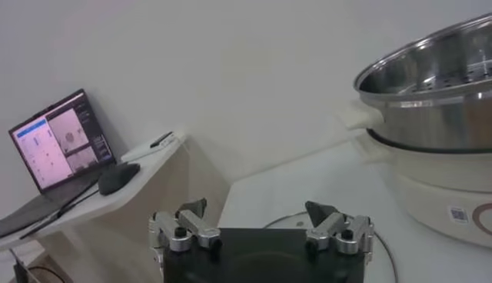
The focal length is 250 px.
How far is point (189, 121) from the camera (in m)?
0.76
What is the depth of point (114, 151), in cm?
84.2
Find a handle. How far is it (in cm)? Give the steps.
Position in the image: (359, 116)
Edges: (337, 116), (380, 112)
Size in the image = √((380 - 337)² + (116 - 112)²) = 43 px
True size ≈ 5.9 cm
Depth = focal length × true size / size in the image = 250 × 5.9 / 43 = 34.3 cm
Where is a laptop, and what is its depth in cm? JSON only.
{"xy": [60, 141], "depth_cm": 82.3}
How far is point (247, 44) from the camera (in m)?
0.65
